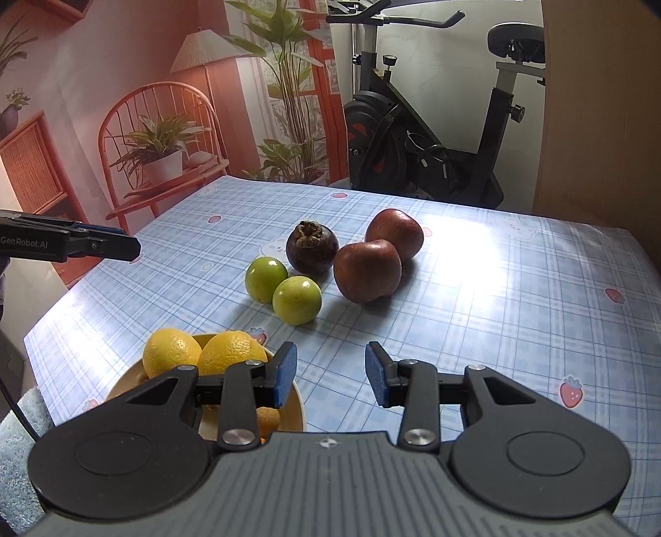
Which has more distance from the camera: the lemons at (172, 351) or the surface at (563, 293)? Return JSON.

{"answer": "surface at (563, 293)"}

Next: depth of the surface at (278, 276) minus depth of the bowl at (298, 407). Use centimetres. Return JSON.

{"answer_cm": 11.2}

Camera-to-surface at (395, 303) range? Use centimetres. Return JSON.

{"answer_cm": 30.5}

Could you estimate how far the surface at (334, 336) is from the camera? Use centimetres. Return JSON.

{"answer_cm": 28.6}

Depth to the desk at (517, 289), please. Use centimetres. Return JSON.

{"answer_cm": 28.7}

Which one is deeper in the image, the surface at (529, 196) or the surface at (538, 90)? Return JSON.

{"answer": "surface at (529, 196)"}

